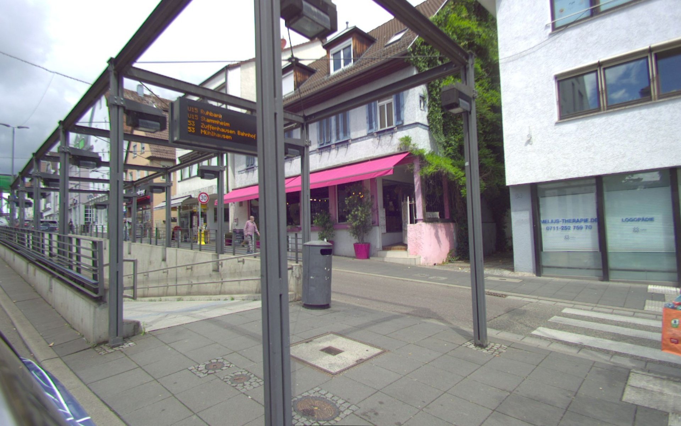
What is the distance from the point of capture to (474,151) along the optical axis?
416cm

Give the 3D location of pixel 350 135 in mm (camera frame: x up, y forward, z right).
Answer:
(3111, 14764, 639)

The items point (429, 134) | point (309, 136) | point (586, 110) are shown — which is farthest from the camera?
point (429, 134)

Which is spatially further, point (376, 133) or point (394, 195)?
point (394, 195)

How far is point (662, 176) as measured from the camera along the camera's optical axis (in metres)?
8.22

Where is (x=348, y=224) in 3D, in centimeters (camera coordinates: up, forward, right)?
(-50, 1447, 54)

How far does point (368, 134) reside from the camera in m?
14.2

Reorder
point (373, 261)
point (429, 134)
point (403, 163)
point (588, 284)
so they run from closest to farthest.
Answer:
point (588, 284) < point (373, 261) < point (429, 134) < point (403, 163)

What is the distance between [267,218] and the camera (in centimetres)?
1890

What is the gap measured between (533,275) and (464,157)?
6960 millimetres

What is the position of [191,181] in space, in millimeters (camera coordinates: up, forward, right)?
(2082, 25114, -10217)

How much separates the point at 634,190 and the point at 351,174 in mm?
7951

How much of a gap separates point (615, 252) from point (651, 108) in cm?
339

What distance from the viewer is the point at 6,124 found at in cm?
2591

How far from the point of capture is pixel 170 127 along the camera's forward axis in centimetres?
456

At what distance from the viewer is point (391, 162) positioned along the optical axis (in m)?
11.9

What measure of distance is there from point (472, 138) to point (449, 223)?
995cm

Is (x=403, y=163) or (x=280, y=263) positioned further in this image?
(x=403, y=163)

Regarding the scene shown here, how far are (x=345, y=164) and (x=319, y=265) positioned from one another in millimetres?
4529

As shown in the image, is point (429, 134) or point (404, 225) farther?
point (404, 225)

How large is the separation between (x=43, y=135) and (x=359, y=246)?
9.74m

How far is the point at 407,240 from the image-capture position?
1333cm

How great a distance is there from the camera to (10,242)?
10.9 meters
